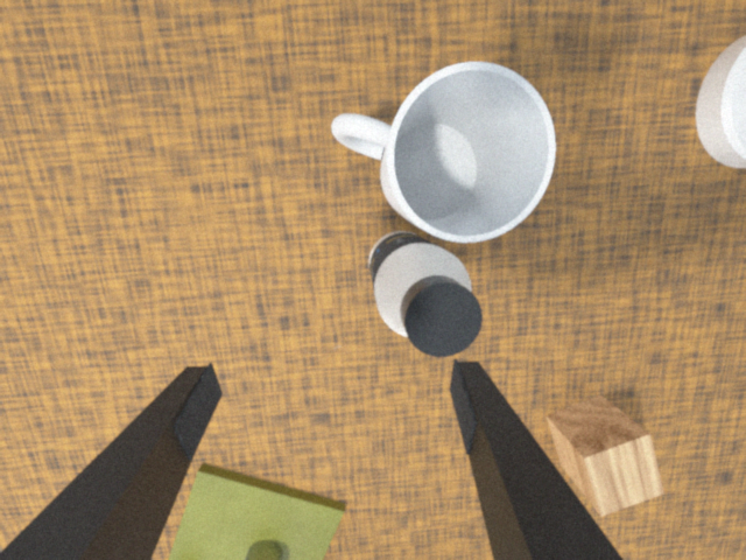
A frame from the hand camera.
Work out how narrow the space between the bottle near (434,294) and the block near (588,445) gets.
approx. 6 inches
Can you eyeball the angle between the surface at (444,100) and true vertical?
approx. 2 deg
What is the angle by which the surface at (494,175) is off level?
approx. 87 deg
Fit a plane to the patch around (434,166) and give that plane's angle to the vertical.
approx. 90 deg
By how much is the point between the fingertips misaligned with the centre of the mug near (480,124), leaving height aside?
approx. 4 inches
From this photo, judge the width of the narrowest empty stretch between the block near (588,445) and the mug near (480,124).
approx. 7 inches
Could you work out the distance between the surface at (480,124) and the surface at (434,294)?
approx. 5 inches
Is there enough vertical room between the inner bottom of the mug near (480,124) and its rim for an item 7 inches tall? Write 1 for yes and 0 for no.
0
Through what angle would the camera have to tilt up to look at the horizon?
approx. 77 deg
